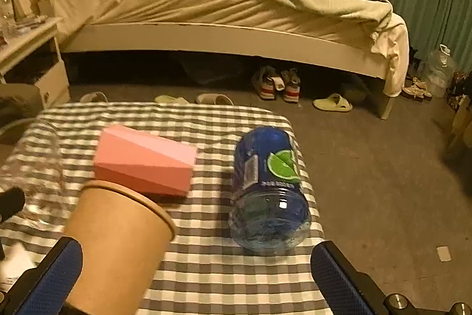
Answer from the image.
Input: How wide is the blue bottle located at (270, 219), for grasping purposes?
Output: 5.9cm
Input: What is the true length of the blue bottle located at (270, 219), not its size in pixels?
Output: 12.2cm
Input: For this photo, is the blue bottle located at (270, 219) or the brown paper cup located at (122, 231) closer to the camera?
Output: the brown paper cup
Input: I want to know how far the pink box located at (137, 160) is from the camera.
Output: 25.2cm
